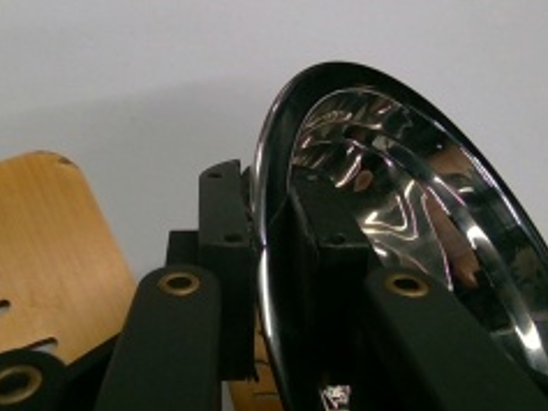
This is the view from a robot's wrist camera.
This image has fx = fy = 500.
### Compute the depth of point 278,116 in camera coordinates.
A. 12 cm
B. 21 cm
C. 6 cm
A. 12 cm

### 4 cm: is point 123,395 farther than that from the camera?
A. Yes
B. No
A. Yes

### Of point 17,142 and point 276,12, which lies nearer to the camera?
A. point 276,12
B. point 17,142
B. point 17,142

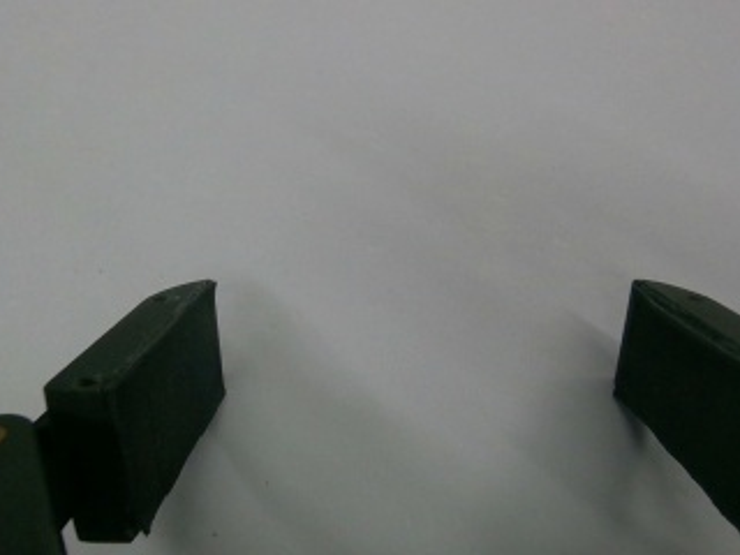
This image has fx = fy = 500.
### Compute the depth of point 627,70 in camera coordinates.
A. 21 cm
B. 9 cm
C. 32 cm
D. 14 cm
D. 14 cm

### 5.4 cm: is point 401,329 farther than that from the camera?
A. Yes
B. No
A. Yes

### Of point 241,371 and point 623,139, which lies nearer to the camera?
A. point 623,139
B. point 241,371
B. point 241,371

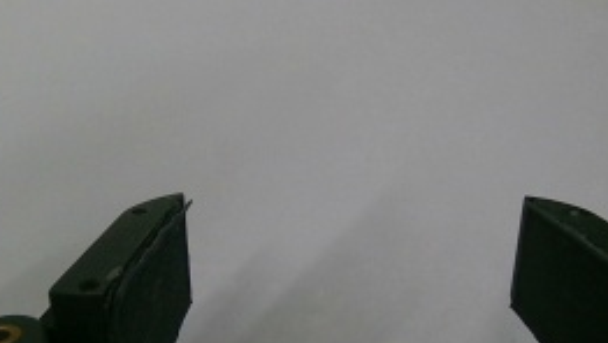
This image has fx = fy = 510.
### Compute the depth of point 112,314 in camera coordinates.
A. 24 cm
B. 13 cm
C. 7 cm
D. 3 cm
C. 7 cm

### 15 cm: is point 572,225 farther than that from the camera?
A. No
B. Yes
A. No

### Of point 442,209 and point 356,17, which lies nearer to the camera?
A. point 356,17
B. point 442,209
B. point 442,209

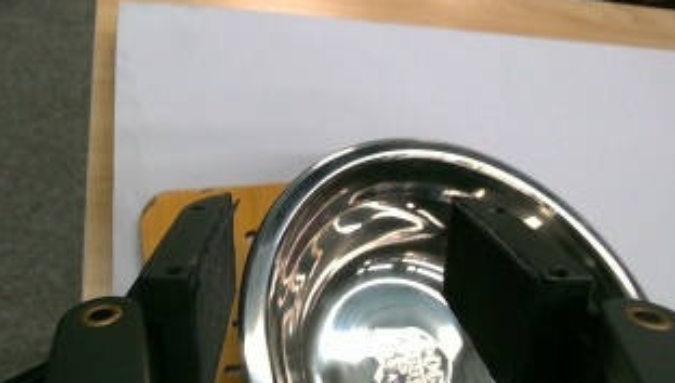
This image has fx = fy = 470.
### Compute the depth of point 373,120 in camera coordinates.
A. 25 cm
B. 52 cm
A. 25 cm

### 30 cm: is point 128,262 farther than that from the camera?
A. No
B. Yes
A. No

### Of point 526,373 and point 107,291, which lies nearer to the camera?
A. point 526,373
B. point 107,291
A. point 526,373

